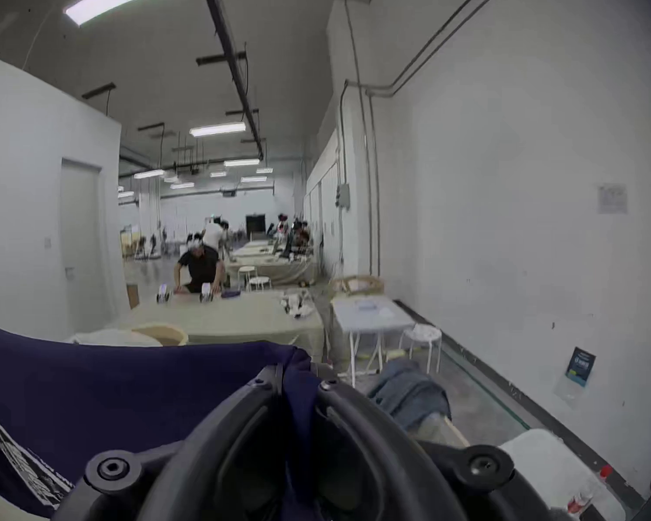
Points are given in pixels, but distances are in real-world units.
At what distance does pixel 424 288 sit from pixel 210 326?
2.331 meters

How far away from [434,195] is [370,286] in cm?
118.4

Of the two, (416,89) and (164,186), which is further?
(164,186)

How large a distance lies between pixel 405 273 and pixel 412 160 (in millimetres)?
1460

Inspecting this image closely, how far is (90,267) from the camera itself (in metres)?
2.268

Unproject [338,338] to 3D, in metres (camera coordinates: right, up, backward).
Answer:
(0.139, -0.777, -2.403)

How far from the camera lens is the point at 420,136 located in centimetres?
250.9

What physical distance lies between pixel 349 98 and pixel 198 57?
3622 millimetres

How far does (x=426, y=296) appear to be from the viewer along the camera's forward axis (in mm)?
2766

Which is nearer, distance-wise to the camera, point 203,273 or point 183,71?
point 203,273

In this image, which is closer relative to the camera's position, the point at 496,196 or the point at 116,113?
the point at 496,196

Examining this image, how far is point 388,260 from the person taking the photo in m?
3.470

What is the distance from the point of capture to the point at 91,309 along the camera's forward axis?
2211mm

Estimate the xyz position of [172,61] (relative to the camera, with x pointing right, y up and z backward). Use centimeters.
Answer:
(-314.1, 432.9, -348.2)

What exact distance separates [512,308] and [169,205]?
777.8 centimetres

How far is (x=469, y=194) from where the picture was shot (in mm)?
1918

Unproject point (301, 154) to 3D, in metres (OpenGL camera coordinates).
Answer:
(-0.665, 3.069, -6.781)

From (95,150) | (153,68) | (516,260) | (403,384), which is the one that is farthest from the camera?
(153,68)

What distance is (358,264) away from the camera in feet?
11.607

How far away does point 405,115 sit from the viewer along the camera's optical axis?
8.901 ft

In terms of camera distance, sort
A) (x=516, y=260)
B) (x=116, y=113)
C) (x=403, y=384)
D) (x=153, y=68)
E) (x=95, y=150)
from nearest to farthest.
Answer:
(x=403, y=384)
(x=516, y=260)
(x=95, y=150)
(x=153, y=68)
(x=116, y=113)

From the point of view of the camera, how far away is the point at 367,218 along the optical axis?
3.460 metres

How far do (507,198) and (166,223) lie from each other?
7.558m
